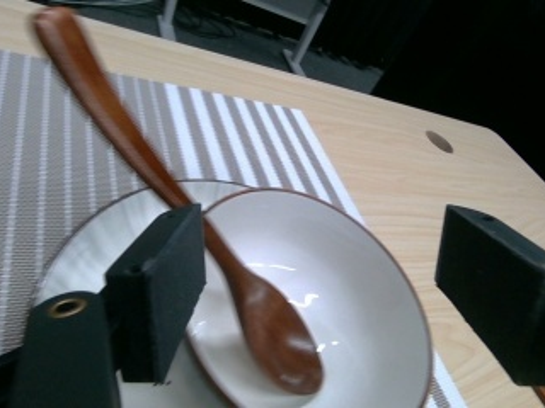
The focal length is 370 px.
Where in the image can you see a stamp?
I don't see a stamp.
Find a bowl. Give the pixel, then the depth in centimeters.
(355, 281), 20 centimetres
